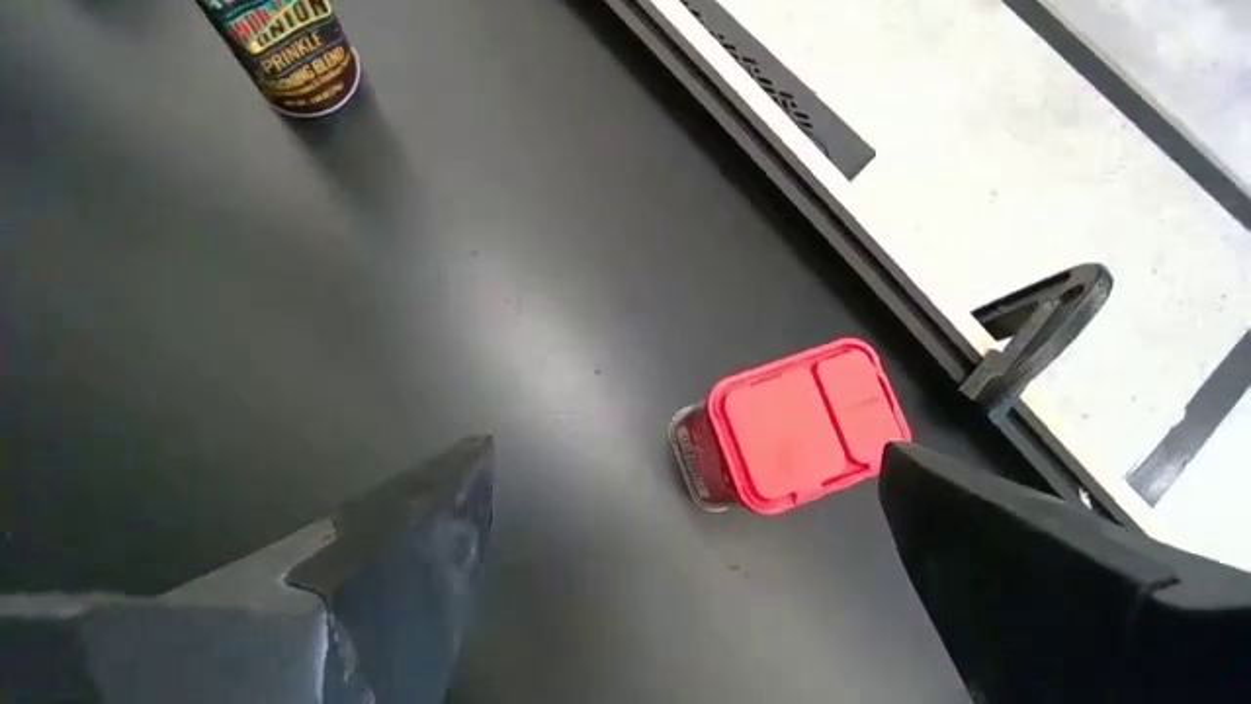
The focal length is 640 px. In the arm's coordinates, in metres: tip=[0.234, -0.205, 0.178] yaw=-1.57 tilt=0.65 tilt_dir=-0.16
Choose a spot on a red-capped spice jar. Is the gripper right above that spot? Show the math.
Red-capped spice jar: pixel (782, 433)
Where the gripper would land: (608, 510)
Gap right in the picture ~ 0.050 m
Gap up in the picture ~ 0.021 m
Picture right, in the arm's axes = (cos(yaw), sin(yaw)) = (cos(-1.57), sin(-1.57)) = (0.001, -1.000)
Picture up, in the arm's axes = (-sin(yaw), cos(yaw)) = (1.000, 0.001)
Move = gap right * picture right + gap up * picture up = 0.050 * (0.001, -1.000) + 0.021 * (1.000, 0.001) = (0.021, -0.050) m
Target = tip + move = (0.234, -0.205) + (0.021, -0.050) = (0.255, -0.255) m
Length of the move = sqrt(0.021**2 + (-0.050)**2) = 0.054 m
Lined up (within 0.02 m)? 0.054 >= 0.02, so no
